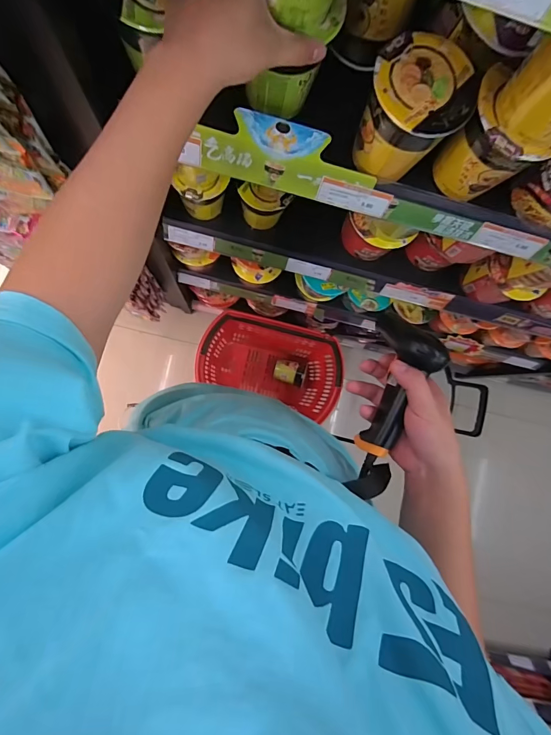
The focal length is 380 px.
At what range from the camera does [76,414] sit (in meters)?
0.26

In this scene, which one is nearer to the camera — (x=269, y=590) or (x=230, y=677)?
(x=230, y=677)

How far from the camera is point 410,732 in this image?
190 millimetres

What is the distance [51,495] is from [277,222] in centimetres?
66.9

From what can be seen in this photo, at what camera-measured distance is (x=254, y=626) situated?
190 mm

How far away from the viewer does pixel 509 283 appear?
0.70 m

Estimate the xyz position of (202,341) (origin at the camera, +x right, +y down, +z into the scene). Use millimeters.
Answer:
(-228, -83, 1190)

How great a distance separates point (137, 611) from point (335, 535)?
147 millimetres

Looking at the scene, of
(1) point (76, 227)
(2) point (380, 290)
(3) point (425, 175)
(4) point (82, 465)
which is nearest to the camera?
(4) point (82, 465)

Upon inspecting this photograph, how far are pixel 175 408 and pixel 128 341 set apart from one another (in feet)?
3.20

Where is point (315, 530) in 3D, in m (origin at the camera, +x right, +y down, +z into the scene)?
(0.030, 0.125, 0.288)

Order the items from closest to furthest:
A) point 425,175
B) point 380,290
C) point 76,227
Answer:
1. point 76,227
2. point 425,175
3. point 380,290

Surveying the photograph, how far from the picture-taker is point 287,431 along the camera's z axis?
42.8 centimetres

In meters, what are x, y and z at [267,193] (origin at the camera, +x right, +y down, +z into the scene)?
(-0.014, -0.306, 0.663)

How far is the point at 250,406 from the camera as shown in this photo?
46.8 centimetres

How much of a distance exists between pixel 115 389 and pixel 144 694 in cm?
129.4

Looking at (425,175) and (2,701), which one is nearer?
(2,701)

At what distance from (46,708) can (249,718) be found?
8.1cm

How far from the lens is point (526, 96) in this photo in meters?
0.34

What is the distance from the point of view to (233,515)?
0.809 ft

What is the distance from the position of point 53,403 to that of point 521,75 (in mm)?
478

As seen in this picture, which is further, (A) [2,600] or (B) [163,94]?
(B) [163,94]

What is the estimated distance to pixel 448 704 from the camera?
20.6 centimetres
